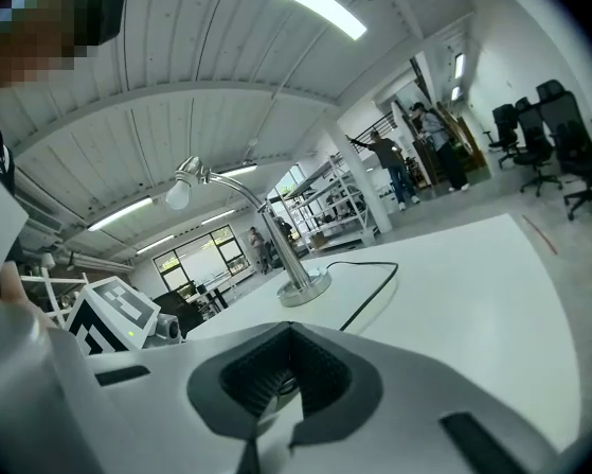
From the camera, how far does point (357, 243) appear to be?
3.347 metres

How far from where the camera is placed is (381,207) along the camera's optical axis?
3036 millimetres

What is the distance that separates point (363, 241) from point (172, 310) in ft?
9.712

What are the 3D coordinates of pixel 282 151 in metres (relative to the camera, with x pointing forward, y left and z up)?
(3.910, 0.346, 2.250)

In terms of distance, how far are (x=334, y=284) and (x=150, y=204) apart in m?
4.154

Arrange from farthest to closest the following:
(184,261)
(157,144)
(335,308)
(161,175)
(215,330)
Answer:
(184,261)
(161,175)
(157,144)
(215,330)
(335,308)

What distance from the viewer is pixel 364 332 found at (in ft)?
0.602

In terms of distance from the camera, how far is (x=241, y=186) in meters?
0.366

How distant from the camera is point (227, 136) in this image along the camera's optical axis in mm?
2386

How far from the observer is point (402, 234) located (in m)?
2.465

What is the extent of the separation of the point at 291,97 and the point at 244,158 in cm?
182.7

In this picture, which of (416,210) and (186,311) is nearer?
(186,311)

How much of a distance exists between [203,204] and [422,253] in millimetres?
5205

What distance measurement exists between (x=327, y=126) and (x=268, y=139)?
1292mm

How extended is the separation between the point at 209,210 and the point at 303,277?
196.46 inches

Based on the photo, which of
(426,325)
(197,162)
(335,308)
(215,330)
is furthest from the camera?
(215,330)

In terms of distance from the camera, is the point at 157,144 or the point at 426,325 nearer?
the point at 426,325

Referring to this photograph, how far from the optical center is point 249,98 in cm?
183.5

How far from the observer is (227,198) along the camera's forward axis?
482.1 centimetres

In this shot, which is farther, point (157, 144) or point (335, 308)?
point (157, 144)

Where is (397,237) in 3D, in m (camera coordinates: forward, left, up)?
(2.524, -1.764, 0.012)

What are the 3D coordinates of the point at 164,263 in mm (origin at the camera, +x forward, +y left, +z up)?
(4095, 4124, -800)

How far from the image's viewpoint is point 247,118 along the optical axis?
7.305 ft
